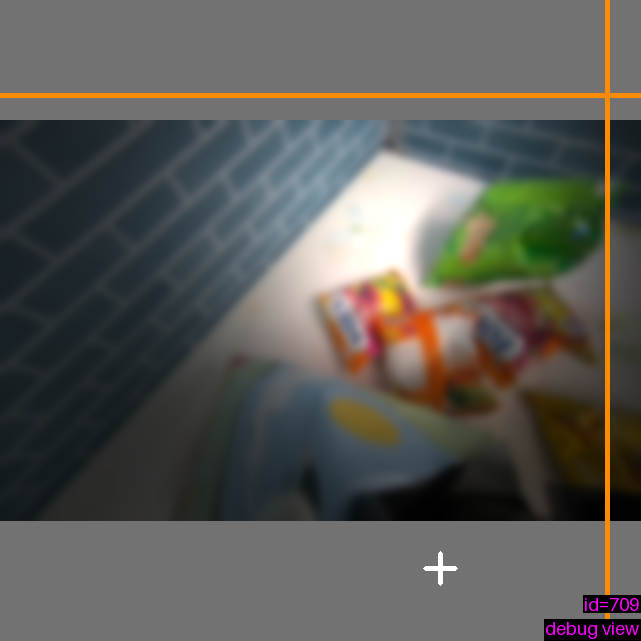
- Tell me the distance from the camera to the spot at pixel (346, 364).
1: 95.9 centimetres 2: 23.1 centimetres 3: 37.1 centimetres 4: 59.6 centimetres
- 3
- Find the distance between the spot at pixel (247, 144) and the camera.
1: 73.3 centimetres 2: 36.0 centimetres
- 2
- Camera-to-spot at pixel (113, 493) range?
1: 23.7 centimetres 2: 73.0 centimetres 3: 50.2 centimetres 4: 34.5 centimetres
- 4
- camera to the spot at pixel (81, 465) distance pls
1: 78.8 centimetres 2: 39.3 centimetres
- 2
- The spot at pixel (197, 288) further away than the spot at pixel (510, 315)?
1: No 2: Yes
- 2
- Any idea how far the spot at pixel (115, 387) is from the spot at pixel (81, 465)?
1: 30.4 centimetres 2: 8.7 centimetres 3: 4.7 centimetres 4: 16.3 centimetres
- 4
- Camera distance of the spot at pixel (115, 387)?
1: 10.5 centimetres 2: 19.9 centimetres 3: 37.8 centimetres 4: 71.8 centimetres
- 3
